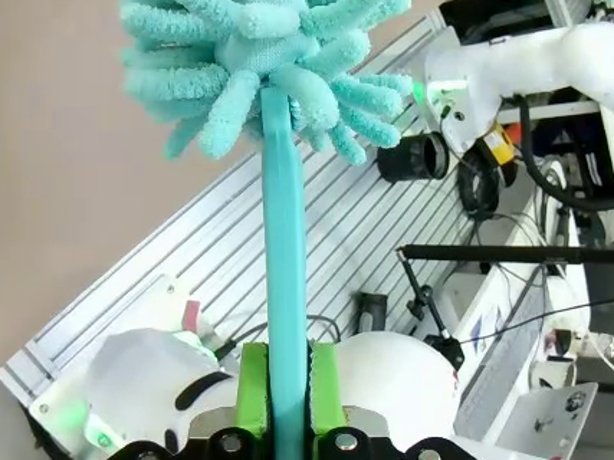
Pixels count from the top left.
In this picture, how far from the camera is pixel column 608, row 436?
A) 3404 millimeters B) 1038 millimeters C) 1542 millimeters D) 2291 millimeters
D

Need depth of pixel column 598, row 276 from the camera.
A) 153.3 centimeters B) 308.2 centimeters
B

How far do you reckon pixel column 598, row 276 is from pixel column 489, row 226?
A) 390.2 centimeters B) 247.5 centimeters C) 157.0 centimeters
B

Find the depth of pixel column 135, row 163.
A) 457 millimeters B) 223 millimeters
A

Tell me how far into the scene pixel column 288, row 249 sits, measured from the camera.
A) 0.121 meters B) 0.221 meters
A

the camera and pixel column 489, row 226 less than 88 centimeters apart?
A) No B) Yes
A

